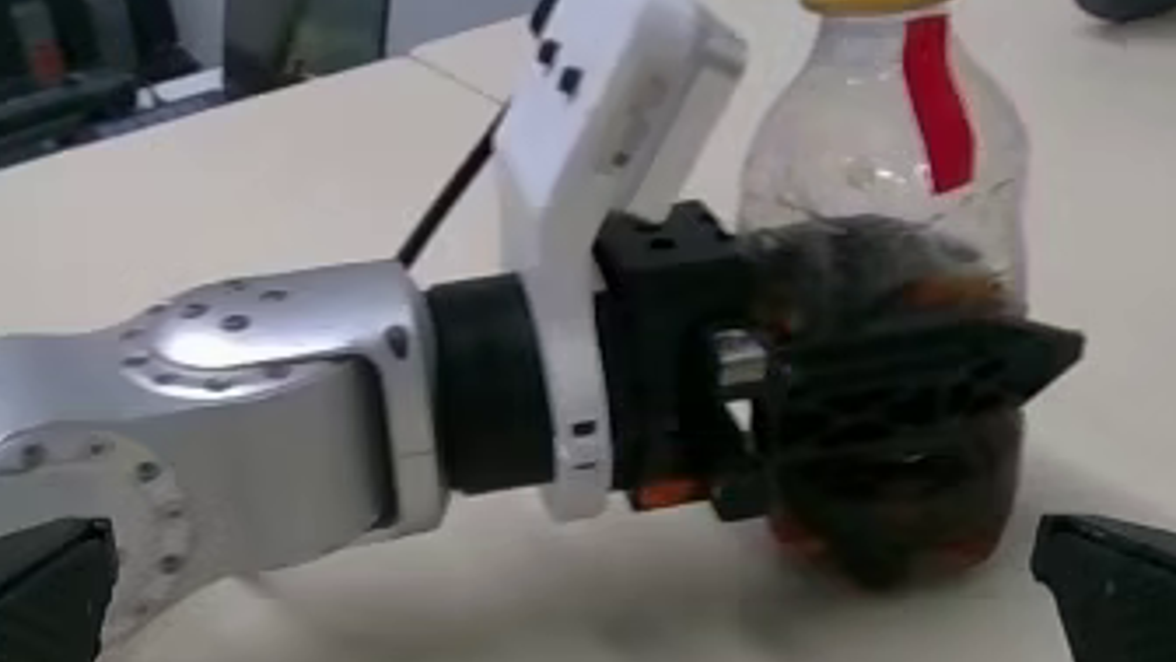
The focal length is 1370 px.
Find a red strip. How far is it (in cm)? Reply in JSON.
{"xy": [950, 141], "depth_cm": 29.4}
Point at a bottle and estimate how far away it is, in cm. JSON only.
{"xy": [887, 169], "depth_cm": 29.5}
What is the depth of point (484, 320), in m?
0.298
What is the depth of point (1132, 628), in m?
0.091
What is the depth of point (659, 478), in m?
0.311
